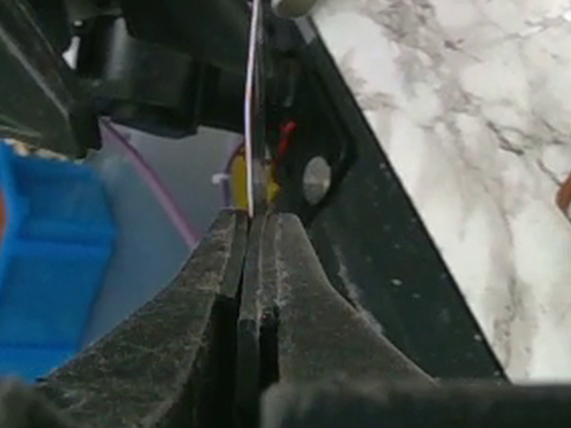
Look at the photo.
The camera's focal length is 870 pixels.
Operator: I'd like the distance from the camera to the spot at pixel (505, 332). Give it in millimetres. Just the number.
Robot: 392
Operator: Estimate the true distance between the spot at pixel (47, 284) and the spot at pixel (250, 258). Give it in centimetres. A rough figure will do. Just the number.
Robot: 82
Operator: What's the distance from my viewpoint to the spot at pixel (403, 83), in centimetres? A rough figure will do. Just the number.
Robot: 48
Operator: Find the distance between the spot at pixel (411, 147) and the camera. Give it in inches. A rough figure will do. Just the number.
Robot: 18
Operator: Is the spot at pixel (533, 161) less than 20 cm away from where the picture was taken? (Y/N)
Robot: N
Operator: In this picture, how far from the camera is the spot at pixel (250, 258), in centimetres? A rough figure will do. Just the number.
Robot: 12
